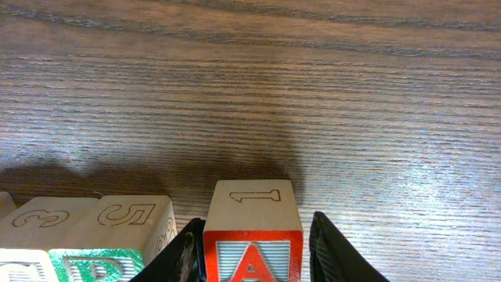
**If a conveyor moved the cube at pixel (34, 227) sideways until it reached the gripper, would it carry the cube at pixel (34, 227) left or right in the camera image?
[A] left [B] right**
[B] right

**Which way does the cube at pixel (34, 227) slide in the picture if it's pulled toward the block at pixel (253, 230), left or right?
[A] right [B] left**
[A] right

